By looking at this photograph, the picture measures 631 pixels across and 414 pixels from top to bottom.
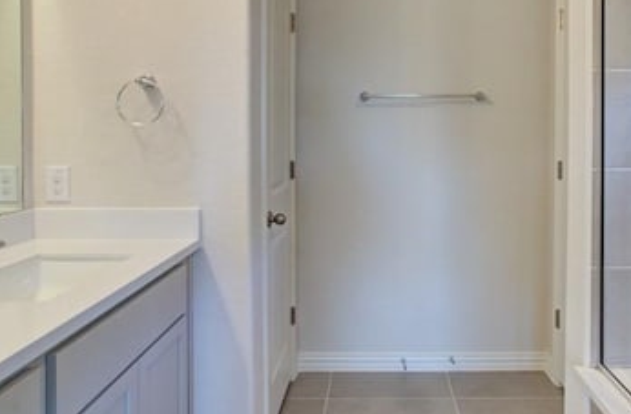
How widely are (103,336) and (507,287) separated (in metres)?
2.17

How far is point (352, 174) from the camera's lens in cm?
293

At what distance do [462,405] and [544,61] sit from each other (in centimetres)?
175

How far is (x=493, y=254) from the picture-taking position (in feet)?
9.56

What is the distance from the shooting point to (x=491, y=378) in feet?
9.56

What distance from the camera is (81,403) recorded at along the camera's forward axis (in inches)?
50.5

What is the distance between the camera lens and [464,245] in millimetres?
2925

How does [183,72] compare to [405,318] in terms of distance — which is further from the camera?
[405,318]

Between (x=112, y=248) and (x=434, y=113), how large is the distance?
67.4 inches

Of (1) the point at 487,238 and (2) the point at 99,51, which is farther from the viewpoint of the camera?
(1) the point at 487,238

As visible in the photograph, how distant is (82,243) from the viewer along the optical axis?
192 centimetres

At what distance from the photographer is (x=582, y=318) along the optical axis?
178cm

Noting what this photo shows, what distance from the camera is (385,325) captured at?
9.94 feet

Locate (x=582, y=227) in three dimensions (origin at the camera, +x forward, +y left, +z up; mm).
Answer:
(1737, -865, -64)

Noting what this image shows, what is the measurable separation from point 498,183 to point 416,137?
1.62ft

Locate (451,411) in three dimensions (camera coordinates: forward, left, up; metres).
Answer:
(2.61, -0.63, -0.92)

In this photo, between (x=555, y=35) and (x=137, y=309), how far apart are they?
2.29m

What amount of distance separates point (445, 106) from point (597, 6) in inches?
49.0

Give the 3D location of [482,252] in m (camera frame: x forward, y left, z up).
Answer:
(2.92, -0.89, -0.24)

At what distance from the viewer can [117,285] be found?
1.40 metres

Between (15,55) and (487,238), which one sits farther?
(487,238)
